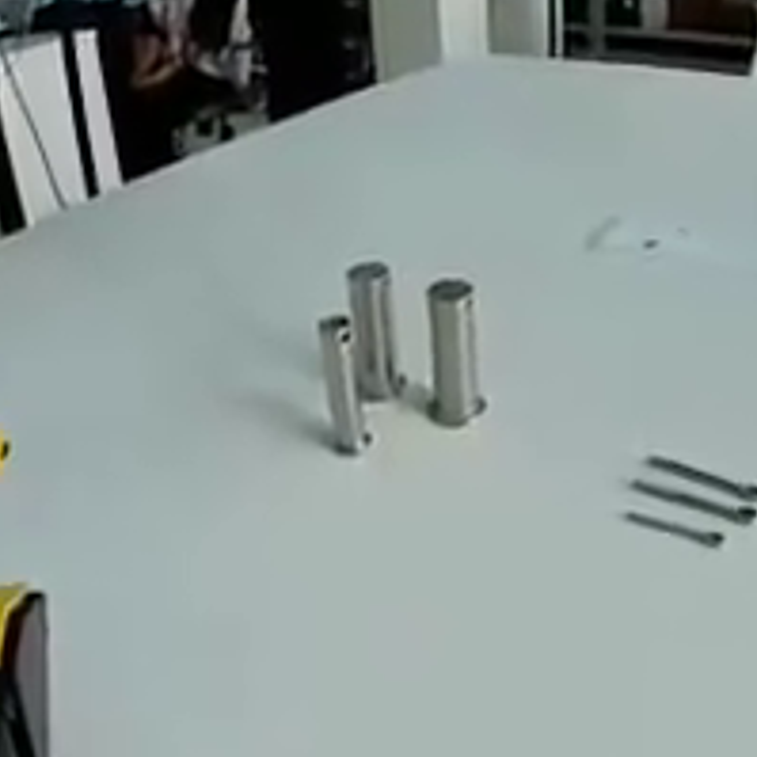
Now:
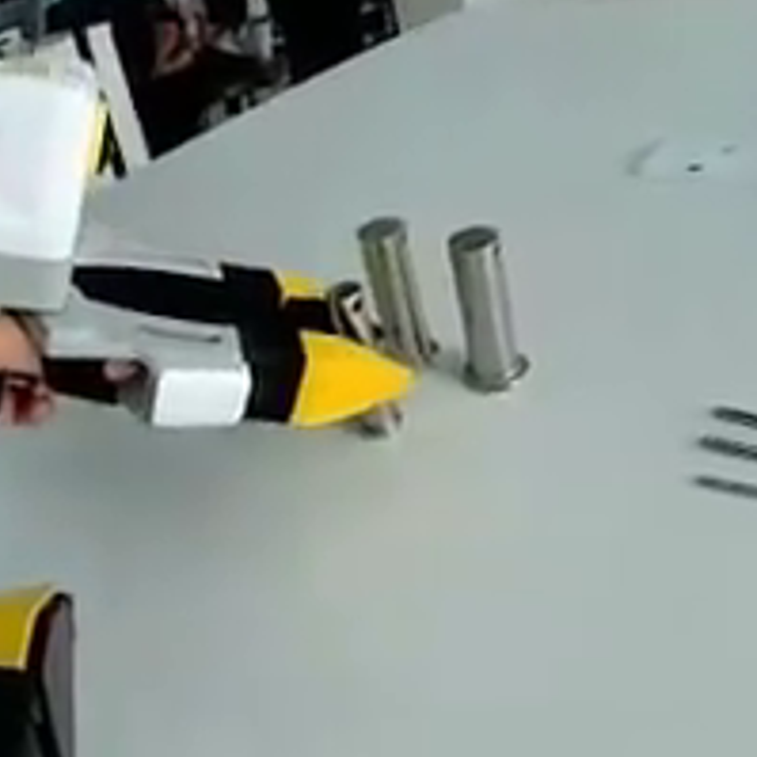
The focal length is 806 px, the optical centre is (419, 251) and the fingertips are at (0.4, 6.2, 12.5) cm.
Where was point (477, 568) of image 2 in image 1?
[434, 573]
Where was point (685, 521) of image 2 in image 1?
[617, 555]
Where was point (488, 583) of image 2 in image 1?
[443, 586]
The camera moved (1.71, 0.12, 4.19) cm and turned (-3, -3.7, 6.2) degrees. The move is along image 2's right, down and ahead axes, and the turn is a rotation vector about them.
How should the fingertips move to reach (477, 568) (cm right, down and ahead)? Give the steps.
Same point in image 1: (434, 573)
Lens distortion: too large to triangulate
Depth by eye ≈ 24.0 cm
Right of the camera ≈ 1.8 cm
Down from the camera ≈ 10.0 cm
From the fingertips = (right, down, depth) − fingertips = (1.8, 10.0, 24.0) − (0.4, 6.2, 12.5) = (1.4, 3.8, 11.5) cm
Would the fingertips close on that exact spot? no
